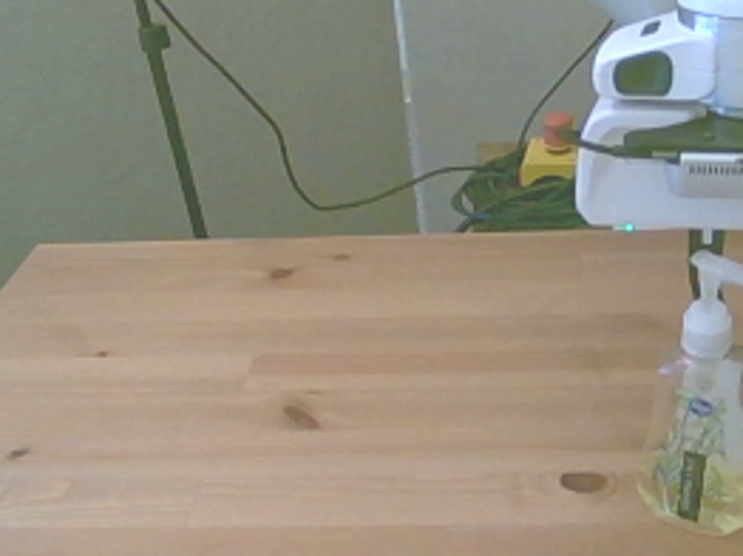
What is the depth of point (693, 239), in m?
0.64
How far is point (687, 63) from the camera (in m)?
0.56
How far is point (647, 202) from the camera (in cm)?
62.2
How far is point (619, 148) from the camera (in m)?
0.61
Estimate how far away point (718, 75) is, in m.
0.56
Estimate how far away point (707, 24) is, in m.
0.55
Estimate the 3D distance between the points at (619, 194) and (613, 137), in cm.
3.4
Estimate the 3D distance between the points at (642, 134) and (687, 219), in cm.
5.5
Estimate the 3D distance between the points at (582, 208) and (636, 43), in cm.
9.7
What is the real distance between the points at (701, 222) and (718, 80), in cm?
9.1
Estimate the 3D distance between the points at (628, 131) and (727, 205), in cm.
6.8
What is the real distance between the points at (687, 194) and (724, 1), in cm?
11.3
